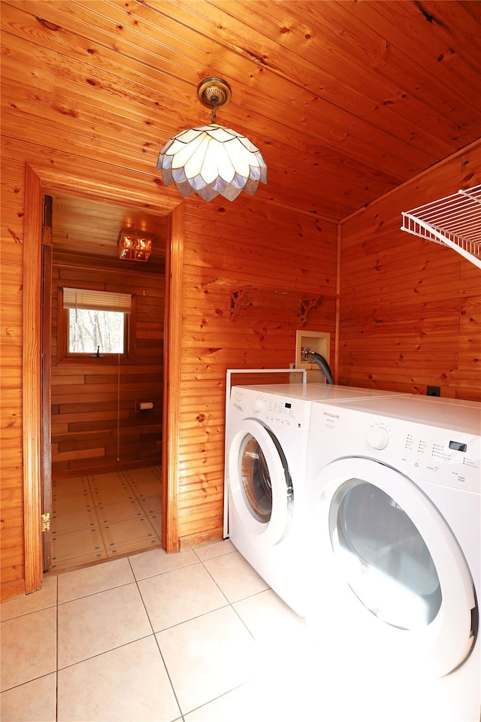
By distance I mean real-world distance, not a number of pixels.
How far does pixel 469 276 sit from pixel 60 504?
3.33m

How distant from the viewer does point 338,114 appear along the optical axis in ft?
5.17

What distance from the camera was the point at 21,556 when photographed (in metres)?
1.69

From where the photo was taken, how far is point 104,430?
3457 mm

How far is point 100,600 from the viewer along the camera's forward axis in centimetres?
166

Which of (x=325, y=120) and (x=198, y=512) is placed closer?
(x=325, y=120)

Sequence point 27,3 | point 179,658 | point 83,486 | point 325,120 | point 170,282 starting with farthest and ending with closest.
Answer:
point 83,486 > point 170,282 > point 325,120 > point 179,658 > point 27,3

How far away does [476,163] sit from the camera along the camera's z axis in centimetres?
173

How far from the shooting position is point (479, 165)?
1711 millimetres

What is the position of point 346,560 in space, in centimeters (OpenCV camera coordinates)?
(41, 77, 126)

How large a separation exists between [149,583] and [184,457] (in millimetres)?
682

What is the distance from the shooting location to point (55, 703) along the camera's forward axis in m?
1.15

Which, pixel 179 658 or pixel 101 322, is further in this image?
pixel 101 322

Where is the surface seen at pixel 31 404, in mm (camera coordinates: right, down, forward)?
(-1081, 224, 1686)

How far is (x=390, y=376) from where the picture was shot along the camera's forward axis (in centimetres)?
220

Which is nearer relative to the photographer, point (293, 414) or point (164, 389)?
point (293, 414)

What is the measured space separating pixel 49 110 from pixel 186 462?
1985 millimetres

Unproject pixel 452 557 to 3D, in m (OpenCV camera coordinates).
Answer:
(0.55, 0.51, 0.84)

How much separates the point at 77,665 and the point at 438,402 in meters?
1.87

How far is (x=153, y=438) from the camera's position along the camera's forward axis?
371 cm

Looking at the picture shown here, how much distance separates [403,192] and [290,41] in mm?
1251

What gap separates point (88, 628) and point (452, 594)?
1.53 m

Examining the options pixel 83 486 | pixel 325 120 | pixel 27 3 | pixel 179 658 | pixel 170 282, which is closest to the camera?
pixel 27 3
